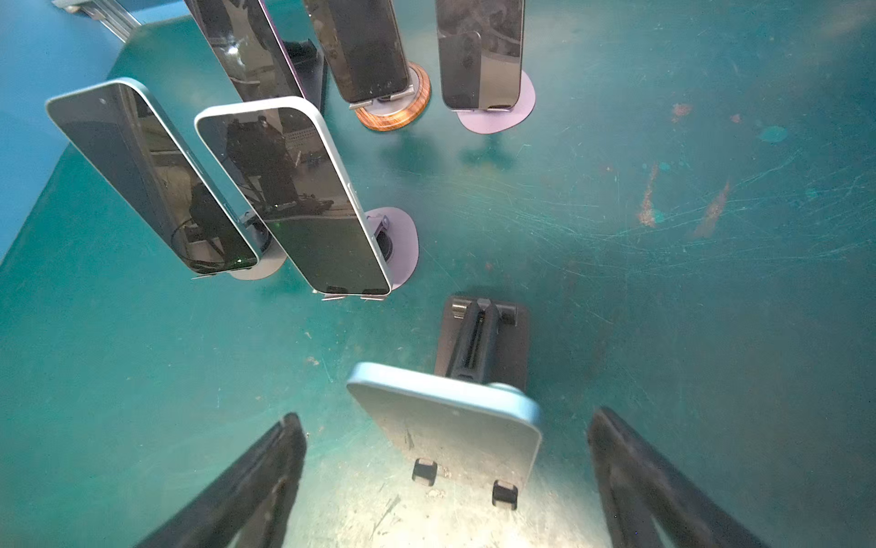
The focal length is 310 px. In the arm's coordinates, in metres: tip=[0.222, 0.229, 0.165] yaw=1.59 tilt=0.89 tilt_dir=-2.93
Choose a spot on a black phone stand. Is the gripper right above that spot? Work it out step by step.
Black phone stand: pixel (478, 332)
Going straight down, the gripper lands at: (446, 423)
Offset right in the picture ≈ 0.002 m
Offset up in the picture ≈ 0.044 m
Picture right, in the arm's axes = (cos(yaw), sin(yaw)) = (cos(1.59), sin(1.59)) = (-0.019, 1.000)
Picture up, in the arm's axes = (-sin(yaw), cos(yaw)) = (-1.000, -0.019)
Move = offset right * picture right + offset up * picture up = 0.002 * (-0.019, 1.000) + 0.044 * (-1.000, -0.019) = (-0.044, 0.001) m
New position = tip + move = (0.222, 0.229) + (-0.044, 0.001) = (0.178, 0.230) m
Length of the move = sqrt((-0.044)^2 + 0.001^2) = 0.044 m
Lined up (within 0.02 m)? 0.044 >= 0.02, so no
